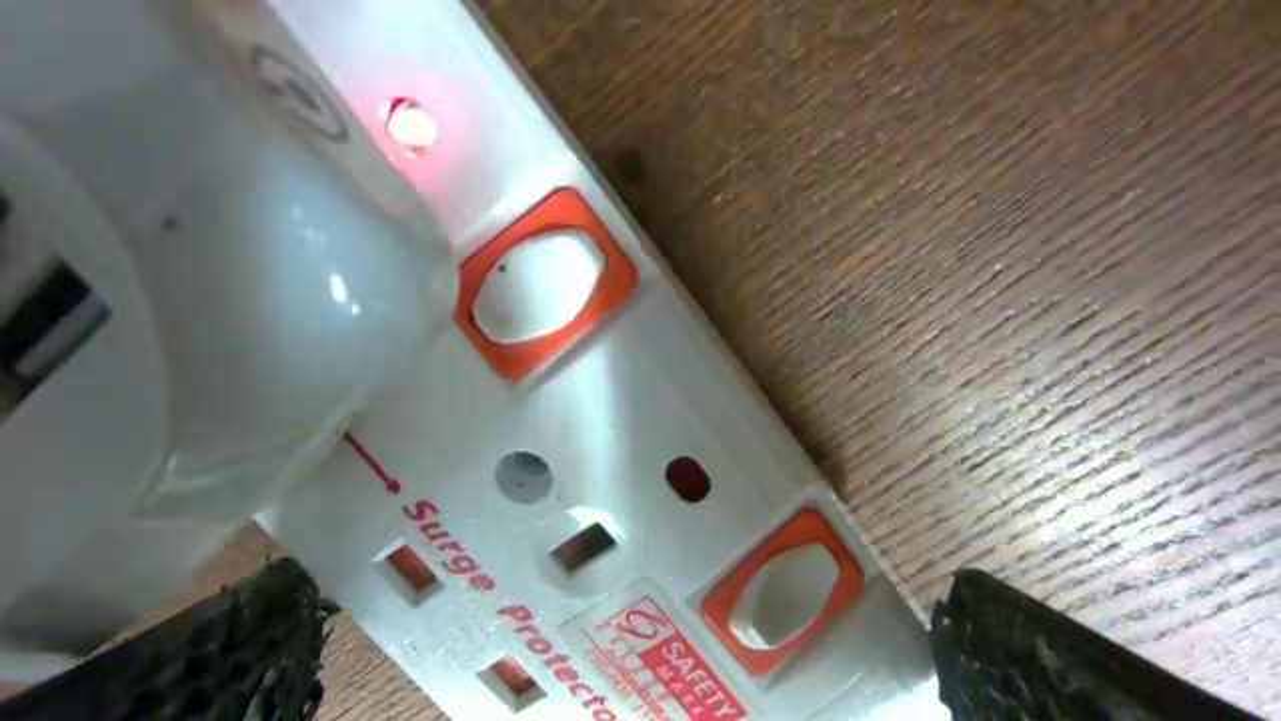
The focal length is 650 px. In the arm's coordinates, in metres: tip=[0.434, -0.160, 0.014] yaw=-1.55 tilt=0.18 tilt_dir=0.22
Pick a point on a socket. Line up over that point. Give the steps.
Socket: at (583, 503)
Where the gripper would land: (633, 596)
Offset right in the image ≈ -0.006 m
Offset up in the image ≈ 0.017 m
Image right, in the arm's axes = (cos(yaw), sin(yaw)) = (cos(-1.55), sin(-1.55)) = (0.021, -1.000)
Image up, in the arm's axes = (-sin(yaw), cos(yaw)) = (1.000, 0.021)
Move = offset right · image right + offset up · image up = -0.006 · (0.021, -1.000) + 0.017 · (1.000, 0.021) = (0.017, 0.006) m
Goal = tip + move = (0.434, -0.160) + (0.017, 0.006) = (0.451, -0.154) m
Distance to move = √(0.017² + 0.006²) = 0.018 m
Lined up already (within 0.02 m)? 0.018 < 0.02, so yes
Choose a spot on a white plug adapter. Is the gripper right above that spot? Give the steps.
White plug adapter: at (163, 301)
Where the gripper would land: (633, 596)
Offset right in the image ≈ -0.031 m
Offset up in the image ≈ 0.050 m
Image right, in the arm's axes = (cos(yaw), sin(yaw)) = (cos(-1.55), sin(-1.55)) = (0.021, -1.000)
Image up, in the arm's axes = (-sin(yaw), cos(yaw)) = (1.000, 0.021)
Move = offset right · image right + offset up · image up = -0.031 · (0.021, -1.000) + 0.050 · (1.000, 0.021) = (0.049, 0.032) m
Goal = tip + move = (0.434, -0.160) + (0.049, 0.032) = (0.483, -0.128) m
Distance to move = √(0.049² + 0.032²) = 0.059 m
Lined up (within 0.02 m)? 0.059 ≥ 0.02, so no
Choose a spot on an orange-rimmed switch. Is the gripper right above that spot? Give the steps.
Orange-rimmed switch: at (537, 283)
Where the gripper would land: (633, 596)
Offset right in the image ≈ -0.011 m
Offset up in the image ≈ 0.046 m
Image right, in the arm's axes = (cos(yaw), sin(yaw)) = (cos(-1.55), sin(-1.55)) = (0.021, -1.000)
Image up, in the arm's axes = (-sin(yaw), cos(yaw)) = (1.000, 0.021)
Move = offset right · image right + offset up · image up = -0.011 · (0.021, -1.000) + 0.046 · (1.000, 0.021) = (0.046, 0.012) m
Goal = tip + move = (0.434, -0.160) + (0.046, 0.012) = (0.480, -0.148) m
Distance to move = √(0.046² + 0.012²) = 0.048 m
Lined up (within 0.02 m)? 0.048 ≥ 0.02, so no
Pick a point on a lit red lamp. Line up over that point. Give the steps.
Lit red lamp: at (411, 125)
Where the gripper would land: (633, 596)
Offset right in the image ≈ -0.026 m
Offset up in the image ≈ 0.065 m
Image right, in the arm's axes = (cos(yaw), sin(yaw)) = (cos(-1.55), sin(-1.55)) = (0.021, -1.000)
Image up, in the arm's axes = (-sin(yaw), cos(yaw)) = (1.000, 0.021)
Move = offset right · image right + offset up · image up = -0.026 · (0.021, -1.000) + 0.065 · (1.000, 0.021) = (0.064, 0.027) m
Goal = tip + move = (0.434, -0.160) + (0.064, 0.027) = (0.498, -0.133) m
Distance to move = √(0.064² + 0.027²) = 0.069 m
Lined up already (within 0.02 m)? 0.069 ≥ 0.02, so no
